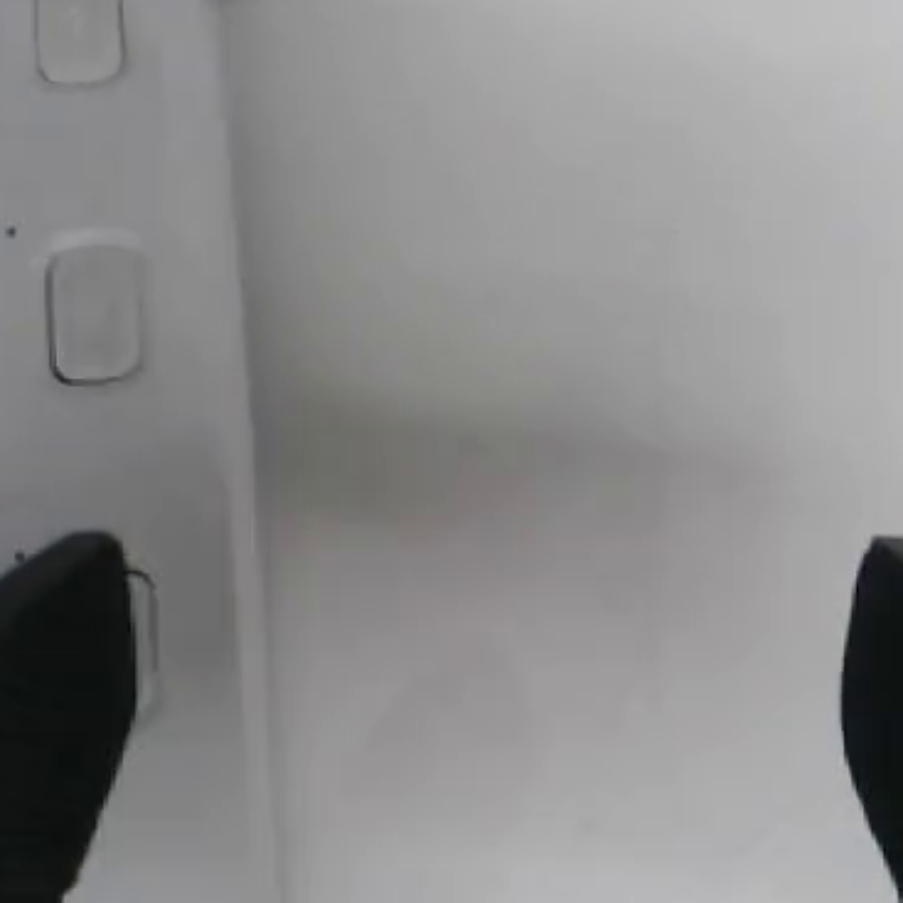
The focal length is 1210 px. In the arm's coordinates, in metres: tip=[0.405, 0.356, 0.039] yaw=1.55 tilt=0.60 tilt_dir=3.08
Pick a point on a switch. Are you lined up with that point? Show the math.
Switch: pixel (79, 45)
Where the gripper would land, going straight down: (466, 667)
Gap right in the image ≈ -0.056 m
Gap up in the image ≈ 0.083 m
Image right, in the arm's axes = (cos(yaw), sin(yaw)) = (cos(1.55), sin(1.55)) = (0.021, 1.000)
Image up, in the arm's axes = (-sin(yaw), cos(yaw)) = (-1.000, 0.021)
Move = gap right * image right + gap up * image up = -0.056 * (0.021, 1.000) + 0.083 * (-1.000, 0.021) = (-0.084, -0.054) m
New position = tip + move = (0.405, 0.356) + (-0.084, -0.054) = (0.321, 0.302) m
Length of the move = sqrt((-0.084)^2 + (-0.054)^2) = 0.100 m
Lined up (within 0.02 m)? 0.100 >= 0.02, so no
